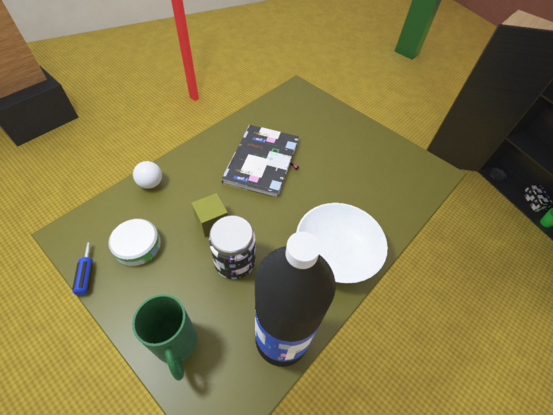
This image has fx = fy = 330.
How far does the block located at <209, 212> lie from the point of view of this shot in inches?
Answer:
24.6in
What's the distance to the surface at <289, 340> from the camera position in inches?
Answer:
15.6in
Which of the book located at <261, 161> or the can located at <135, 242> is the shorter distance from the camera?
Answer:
the can
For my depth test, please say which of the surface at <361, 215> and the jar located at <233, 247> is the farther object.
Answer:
the surface at <361, 215>
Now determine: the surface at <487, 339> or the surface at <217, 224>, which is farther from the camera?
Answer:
the surface at <487, 339>
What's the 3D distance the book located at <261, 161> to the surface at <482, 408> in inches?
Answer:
51.4in
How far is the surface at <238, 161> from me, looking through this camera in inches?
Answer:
29.7in
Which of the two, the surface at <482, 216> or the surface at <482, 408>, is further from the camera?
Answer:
the surface at <482, 216>
